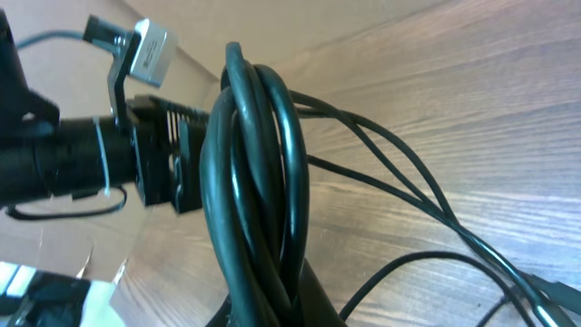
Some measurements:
> What depth does the camera see the surface at [494, 176] at? [cm] Digits only.
35.9
> which is deeper the surface at [95, 54] or the surface at [427, 153]
surface at [95, 54]
> How far off is the surface at [382, 197] from whoever took this picture? [cm] Digits only.
44.6
> Camera-to-surface at [163, 260] range? [cm] Digits only.
77.7
> Distance, the surface at [382, 197] to the surface at [427, 153]? [cm] Digits only.
9.1
